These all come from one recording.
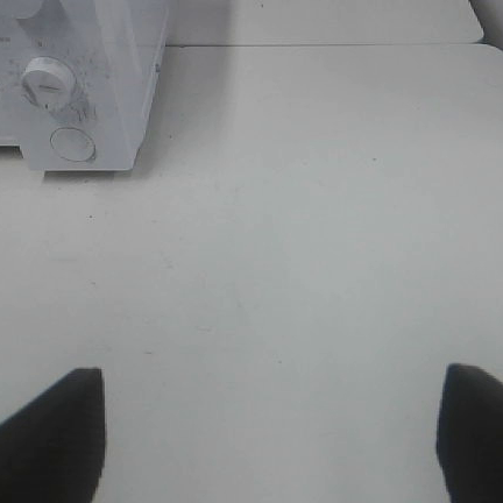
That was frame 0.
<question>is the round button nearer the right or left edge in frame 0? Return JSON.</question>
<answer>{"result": "left"}</answer>
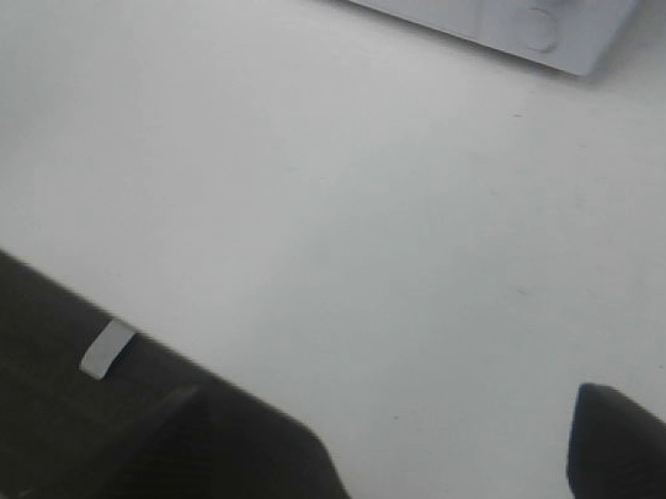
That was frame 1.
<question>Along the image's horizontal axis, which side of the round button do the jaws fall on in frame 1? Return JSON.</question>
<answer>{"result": "left"}</answer>
